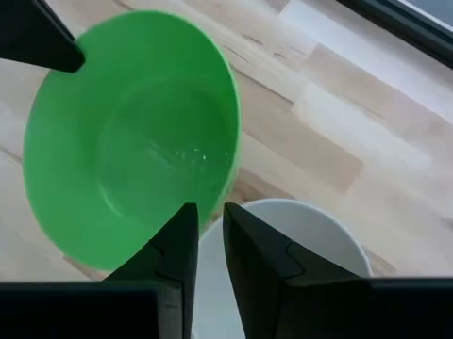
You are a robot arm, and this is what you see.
Which direction, right or left, gets the white bowl seen at (293, 217) over to the green bowl seen at (132, 137)?

left

To put the green bowl seen at (132, 137) at the white bowl seen at (293, 217), which way in the frame must it move? Answer with up or down.

down

